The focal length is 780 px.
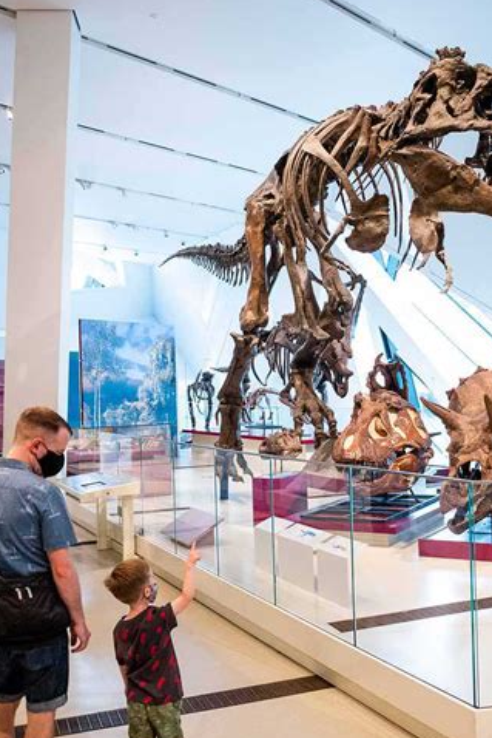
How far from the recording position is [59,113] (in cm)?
865

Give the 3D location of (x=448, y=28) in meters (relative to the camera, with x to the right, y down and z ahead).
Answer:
(2.29, -3.85, 8.85)

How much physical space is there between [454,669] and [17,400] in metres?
6.57

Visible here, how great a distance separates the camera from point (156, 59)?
32.1ft

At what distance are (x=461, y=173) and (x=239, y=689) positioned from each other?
3.01 m

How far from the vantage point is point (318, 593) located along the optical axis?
13.2ft

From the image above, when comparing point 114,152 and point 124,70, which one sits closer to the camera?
point 124,70

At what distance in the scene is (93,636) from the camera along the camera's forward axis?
15.4 ft

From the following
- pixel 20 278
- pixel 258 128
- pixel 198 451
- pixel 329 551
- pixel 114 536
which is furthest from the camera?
pixel 258 128

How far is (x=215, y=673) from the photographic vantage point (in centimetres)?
399

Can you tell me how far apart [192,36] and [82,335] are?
20.0ft

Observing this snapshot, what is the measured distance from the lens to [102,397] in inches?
553

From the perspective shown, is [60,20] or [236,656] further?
[60,20]

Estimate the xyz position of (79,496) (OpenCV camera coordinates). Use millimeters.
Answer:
(-1296, 995, 6120)

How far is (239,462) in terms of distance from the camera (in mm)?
4956

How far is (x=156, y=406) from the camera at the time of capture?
614 inches

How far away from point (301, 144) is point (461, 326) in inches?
256

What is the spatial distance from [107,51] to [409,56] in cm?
367

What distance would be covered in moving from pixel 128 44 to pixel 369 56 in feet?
9.54

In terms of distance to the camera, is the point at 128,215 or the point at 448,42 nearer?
the point at 448,42

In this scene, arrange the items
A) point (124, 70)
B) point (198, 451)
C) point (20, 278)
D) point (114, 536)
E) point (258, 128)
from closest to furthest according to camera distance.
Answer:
point (198, 451), point (114, 536), point (20, 278), point (124, 70), point (258, 128)

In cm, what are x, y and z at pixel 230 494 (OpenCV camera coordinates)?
(-10, 82, 503)

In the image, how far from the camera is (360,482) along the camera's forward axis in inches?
147
